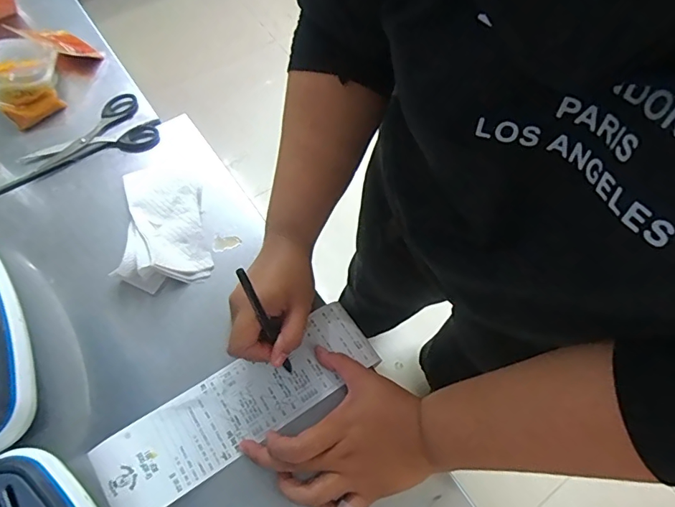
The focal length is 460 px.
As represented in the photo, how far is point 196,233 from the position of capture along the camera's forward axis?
50.2 centimetres

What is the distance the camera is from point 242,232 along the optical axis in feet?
1.686

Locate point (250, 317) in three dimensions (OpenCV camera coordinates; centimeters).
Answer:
(-7.6, 5.5, 39.3)

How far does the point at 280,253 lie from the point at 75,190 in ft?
0.872

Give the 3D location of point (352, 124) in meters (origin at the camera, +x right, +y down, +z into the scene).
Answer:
(0.014, -0.123, 0.435)

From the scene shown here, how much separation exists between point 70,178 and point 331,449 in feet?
1.363

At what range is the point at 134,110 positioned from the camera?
56.2 centimetres

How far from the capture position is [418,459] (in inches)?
15.78

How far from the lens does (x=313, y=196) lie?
442 mm

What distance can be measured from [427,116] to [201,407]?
1.081 feet

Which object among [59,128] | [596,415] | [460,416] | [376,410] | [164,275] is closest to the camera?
[596,415]

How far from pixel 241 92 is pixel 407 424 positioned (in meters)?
1.561

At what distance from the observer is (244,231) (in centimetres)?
51.5

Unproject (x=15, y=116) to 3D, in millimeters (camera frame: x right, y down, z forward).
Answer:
(-382, -162, 522)

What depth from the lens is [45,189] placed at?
19.78 inches

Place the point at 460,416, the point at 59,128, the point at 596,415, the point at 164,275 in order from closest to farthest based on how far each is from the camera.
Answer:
the point at 596,415, the point at 460,416, the point at 164,275, the point at 59,128

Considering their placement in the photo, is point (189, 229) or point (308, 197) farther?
point (189, 229)

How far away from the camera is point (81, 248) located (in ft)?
1.596

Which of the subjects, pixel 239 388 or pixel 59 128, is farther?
pixel 59 128

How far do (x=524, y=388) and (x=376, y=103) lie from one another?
0.905 ft

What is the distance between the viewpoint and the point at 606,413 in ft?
0.916

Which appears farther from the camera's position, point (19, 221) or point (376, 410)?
point (19, 221)

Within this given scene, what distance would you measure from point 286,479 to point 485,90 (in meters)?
0.344
